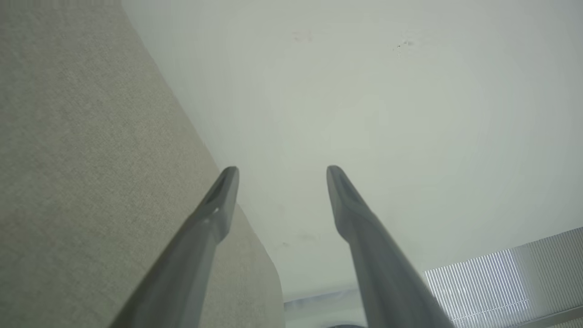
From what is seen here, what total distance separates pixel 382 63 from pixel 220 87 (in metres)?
0.415

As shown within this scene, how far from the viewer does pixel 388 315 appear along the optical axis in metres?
0.051

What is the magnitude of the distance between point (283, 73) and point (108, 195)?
17.93 inches

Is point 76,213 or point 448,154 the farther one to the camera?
point 448,154

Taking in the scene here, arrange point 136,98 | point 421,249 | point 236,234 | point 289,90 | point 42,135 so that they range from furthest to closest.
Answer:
point 421,249
point 289,90
point 236,234
point 136,98
point 42,135

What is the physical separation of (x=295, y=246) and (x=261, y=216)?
0.784ft

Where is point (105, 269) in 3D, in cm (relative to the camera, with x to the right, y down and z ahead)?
(-15.2, 9.3, 17.5)

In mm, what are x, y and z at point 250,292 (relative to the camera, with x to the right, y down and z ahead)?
(-77, 267, 428)

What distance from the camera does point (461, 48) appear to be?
0.556 m

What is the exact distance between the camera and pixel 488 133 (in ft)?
2.361

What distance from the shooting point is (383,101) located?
0.620 meters

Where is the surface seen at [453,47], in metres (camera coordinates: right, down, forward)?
(0.423, -0.282, 0.552)

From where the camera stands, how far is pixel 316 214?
0.849 m

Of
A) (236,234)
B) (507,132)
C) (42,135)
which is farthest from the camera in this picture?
(507,132)

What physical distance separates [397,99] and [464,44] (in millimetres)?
209

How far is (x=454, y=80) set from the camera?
605 mm

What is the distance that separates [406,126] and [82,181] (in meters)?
0.732

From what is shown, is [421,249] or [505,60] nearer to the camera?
[505,60]

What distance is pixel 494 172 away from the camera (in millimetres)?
827

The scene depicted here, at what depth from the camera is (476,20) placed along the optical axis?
0.518 m

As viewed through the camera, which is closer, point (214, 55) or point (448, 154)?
point (214, 55)

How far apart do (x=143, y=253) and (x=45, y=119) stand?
0.469 feet

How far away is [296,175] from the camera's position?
0.731m
